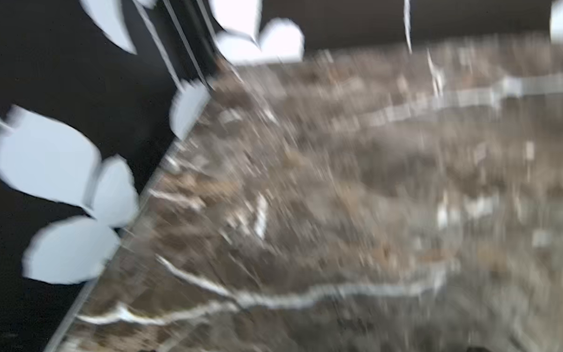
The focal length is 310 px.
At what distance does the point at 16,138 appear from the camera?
272 mm

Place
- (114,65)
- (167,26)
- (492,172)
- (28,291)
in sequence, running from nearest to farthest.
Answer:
(492,172) < (28,291) < (114,65) < (167,26)

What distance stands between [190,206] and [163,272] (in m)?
0.065

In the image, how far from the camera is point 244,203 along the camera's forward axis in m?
0.295

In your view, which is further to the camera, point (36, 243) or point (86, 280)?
point (86, 280)

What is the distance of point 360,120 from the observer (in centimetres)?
32.9

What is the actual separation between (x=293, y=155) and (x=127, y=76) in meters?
0.208

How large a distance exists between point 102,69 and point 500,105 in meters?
0.402

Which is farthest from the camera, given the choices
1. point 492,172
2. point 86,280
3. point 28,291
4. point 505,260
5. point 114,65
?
point 114,65

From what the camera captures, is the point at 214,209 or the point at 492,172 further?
the point at 214,209

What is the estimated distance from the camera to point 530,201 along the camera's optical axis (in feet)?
0.735

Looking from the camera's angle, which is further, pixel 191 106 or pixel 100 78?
pixel 191 106

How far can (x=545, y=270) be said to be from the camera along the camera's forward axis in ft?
0.628

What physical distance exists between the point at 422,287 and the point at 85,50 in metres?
0.359

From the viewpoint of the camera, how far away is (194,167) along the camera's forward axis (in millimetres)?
346

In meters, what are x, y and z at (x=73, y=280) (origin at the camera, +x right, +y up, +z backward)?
(-0.197, -0.094, -0.313)

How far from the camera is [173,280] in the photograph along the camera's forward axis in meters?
0.262

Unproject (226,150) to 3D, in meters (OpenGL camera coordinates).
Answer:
(-0.059, 0.026, -0.352)

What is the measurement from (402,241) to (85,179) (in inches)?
11.93

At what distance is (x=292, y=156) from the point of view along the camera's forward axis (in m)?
0.320

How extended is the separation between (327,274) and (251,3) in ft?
1.160

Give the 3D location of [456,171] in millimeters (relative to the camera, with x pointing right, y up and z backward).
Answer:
(150, 4, -258)

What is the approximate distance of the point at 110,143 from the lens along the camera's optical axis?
13.77 inches
